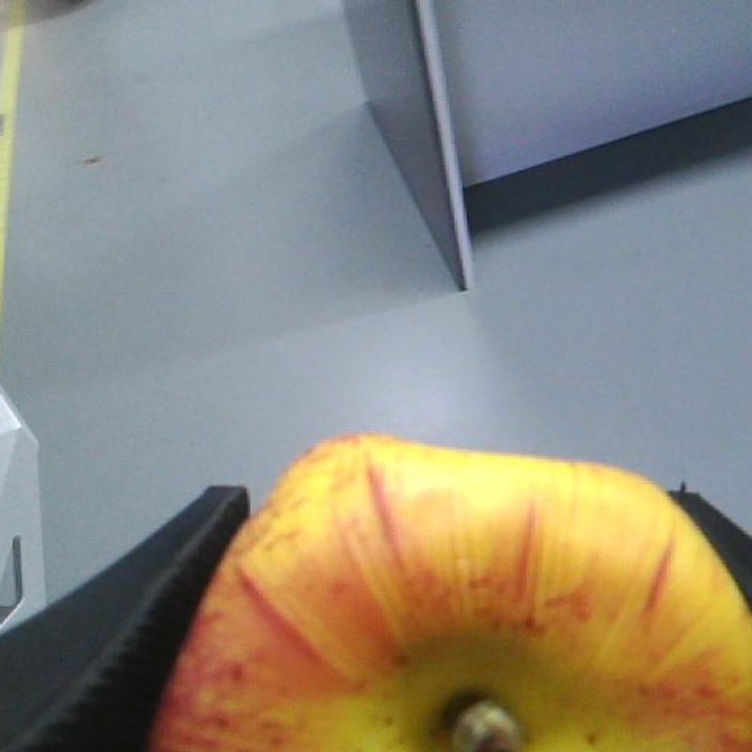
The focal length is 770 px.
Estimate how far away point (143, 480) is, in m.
1.393
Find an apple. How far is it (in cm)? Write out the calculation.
Position in the image: (419, 599)
Edges: (206, 593), (740, 593)
Size in the image = 740 − 206 = 534 px
True size ≈ 6.2 cm
Distance from the camera = focal length × true size / size in the image = 770 × 6.2 / 534 = 8.9 cm
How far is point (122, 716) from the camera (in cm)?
7.9
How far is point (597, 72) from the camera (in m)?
1.703
